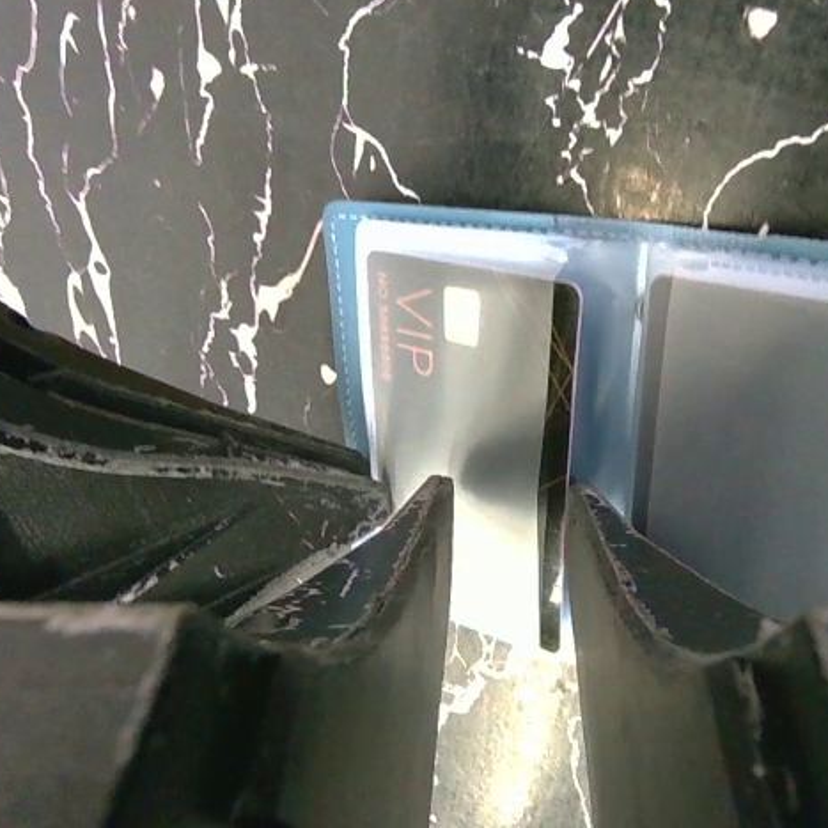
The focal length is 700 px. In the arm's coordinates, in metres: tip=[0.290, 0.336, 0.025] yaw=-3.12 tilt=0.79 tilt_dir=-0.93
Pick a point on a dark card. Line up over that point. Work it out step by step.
Dark card: pixel (559, 458)
Spot straight below the gripper: (512, 499)
Offset right in the picture ≈ 0.010 m
Offset up in the picture ≈ 0.011 m
Picture right, in the arm's axes = (cos(yaw), sin(yaw)) = (cos(-3.12), sin(-3.12)) = (-1.000, -0.022)
Picture up, in the arm's axes = (-sin(yaw), cos(yaw)) = (0.022, -1.000)
Move = offset right × picture right + offset up × picture up = 0.010 × (-1.000, -0.022) + 0.011 × (0.022, -1.000) = (-0.010, -0.011) m
New position = tip + move = (0.290, 0.336) + (-0.010, -0.011) = (0.280, 0.325) m
Distance to move = √((-0.010)² + (-0.011)²) = 0.015 m
Lined up before the move (within 0.02 m)? 0.015 < 0.02, so yes
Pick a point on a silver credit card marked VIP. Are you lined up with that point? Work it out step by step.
Silver credit card marked VIP: pixel (477, 385)
Spot straight below the gripper: (512, 499)
Offset right in the picture ≈ -0.006 m
Offset up in the picture ≈ 0.024 m
Picture right, in the arm's axes = (cos(yaw), sin(yaw)) = (cos(-3.12), sin(-3.12)) = (-1.000, -0.022)
Picture up, in the arm's axes = (-sin(yaw), cos(yaw)) = (0.022, -1.000)
Move = offset right × picture right + offset up × picture up = -0.006 × (-1.000, -0.022) + 0.024 × (0.022, -1.000) = (0.007, -0.024) m
New position = tip + move = (0.290, 0.336) + (0.007, -0.024) = (0.297, 0.312) m
Distance to move = √(0.007² + (-0.024)²) = 0.025 m
Lined up (within 0.02 m)? 0.025 ≥ 0.02, so no
